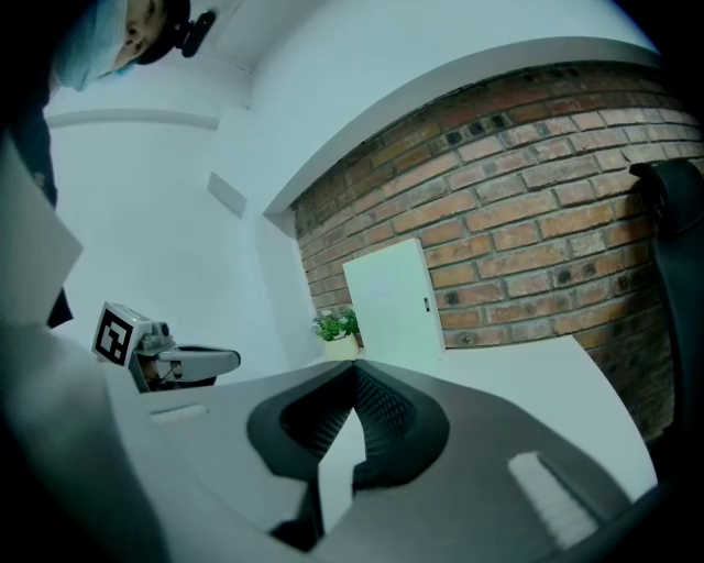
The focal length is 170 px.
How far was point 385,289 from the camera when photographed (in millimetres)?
450

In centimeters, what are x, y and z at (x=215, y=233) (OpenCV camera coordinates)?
(-59.9, -19.4, 57.6)

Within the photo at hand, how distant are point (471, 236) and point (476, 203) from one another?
0.083 metres

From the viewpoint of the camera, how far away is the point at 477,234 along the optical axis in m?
0.344

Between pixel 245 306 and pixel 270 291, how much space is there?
11.4cm

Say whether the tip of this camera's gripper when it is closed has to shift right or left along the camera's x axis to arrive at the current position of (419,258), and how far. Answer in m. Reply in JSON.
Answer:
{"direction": "right", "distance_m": 0.164}

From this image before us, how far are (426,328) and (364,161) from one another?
0.556 m

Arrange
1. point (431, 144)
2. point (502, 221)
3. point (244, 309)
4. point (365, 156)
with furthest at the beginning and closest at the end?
point (244, 309) > point (365, 156) > point (431, 144) > point (502, 221)

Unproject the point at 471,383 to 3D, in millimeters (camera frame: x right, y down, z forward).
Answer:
(250, 225, 279)

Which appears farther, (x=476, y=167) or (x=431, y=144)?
(x=431, y=144)

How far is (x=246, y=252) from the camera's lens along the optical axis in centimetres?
63.8

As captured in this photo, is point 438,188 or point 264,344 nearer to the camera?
point 438,188

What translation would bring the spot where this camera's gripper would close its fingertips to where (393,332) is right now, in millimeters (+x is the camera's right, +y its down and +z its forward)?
(116, 100, 348)

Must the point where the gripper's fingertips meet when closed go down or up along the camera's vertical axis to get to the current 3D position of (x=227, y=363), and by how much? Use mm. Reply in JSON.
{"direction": "down", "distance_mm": 43}

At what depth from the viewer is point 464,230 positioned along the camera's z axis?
1.184 feet

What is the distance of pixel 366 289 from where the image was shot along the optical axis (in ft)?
1.593

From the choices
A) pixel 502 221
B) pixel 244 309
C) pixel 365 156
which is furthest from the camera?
pixel 244 309

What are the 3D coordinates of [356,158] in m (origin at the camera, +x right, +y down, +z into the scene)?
(0.007, -0.422, 0.509)

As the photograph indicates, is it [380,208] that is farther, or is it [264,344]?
[264,344]

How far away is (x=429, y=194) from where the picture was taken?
0.398 m

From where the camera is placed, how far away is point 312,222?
2.269ft

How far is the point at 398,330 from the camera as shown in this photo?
443 mm

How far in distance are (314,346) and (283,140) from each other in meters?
0.889

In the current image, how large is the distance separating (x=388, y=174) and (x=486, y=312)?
18.84 inches

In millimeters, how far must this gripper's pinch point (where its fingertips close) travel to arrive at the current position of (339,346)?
476

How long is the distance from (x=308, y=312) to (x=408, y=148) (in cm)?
74.1

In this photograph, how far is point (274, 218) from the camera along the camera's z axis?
0.717 metres
